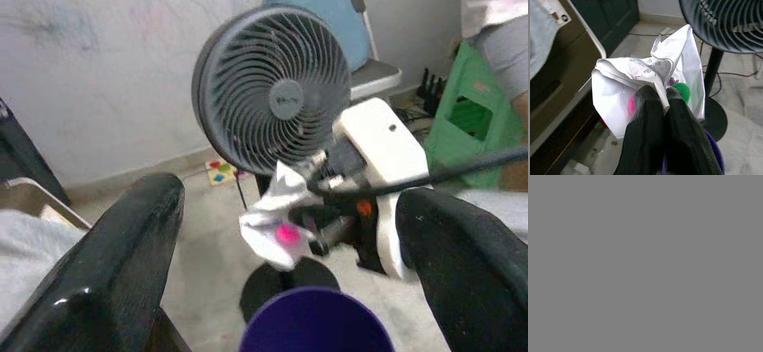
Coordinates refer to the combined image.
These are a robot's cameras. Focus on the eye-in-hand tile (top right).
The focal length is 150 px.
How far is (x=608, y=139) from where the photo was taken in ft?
2.670

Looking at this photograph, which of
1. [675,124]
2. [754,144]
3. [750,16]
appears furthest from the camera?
[754,144]

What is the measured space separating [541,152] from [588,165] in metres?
0.521

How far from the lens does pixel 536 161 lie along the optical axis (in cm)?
31.0

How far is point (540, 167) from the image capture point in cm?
32.2

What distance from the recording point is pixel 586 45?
1.024 ft

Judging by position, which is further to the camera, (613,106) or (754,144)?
(754,144)

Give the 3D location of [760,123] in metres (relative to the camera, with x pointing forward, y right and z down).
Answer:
(0.757, 0.588, 0.179)

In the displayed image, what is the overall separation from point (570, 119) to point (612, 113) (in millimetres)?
273

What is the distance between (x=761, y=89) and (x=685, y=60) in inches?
37.99

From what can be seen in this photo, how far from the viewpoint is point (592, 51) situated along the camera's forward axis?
32.6cm

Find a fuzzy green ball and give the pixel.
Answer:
(682, 90)

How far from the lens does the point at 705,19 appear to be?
0.898 ft

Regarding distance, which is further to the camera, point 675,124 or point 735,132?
point 735,132

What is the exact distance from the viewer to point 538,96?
0.828 feet

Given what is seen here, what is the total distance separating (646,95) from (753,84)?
103.0 cm

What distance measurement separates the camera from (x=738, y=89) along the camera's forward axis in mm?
873

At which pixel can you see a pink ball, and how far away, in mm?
(631, 105), 119 mm

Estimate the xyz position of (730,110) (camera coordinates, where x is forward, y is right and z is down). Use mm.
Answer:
(810, 467, 125)
